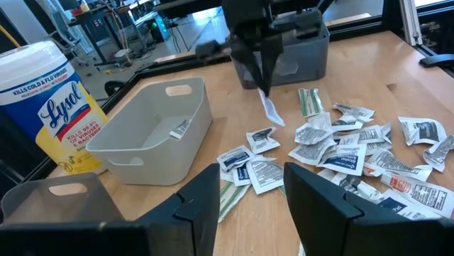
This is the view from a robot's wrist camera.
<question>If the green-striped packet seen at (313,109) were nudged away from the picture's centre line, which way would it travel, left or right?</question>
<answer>Right.</answer>
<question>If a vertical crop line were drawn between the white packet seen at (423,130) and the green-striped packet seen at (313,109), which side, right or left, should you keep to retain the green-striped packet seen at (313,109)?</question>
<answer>Left.</answer>
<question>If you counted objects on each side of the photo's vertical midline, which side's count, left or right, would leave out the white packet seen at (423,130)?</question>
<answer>Left.</answer>
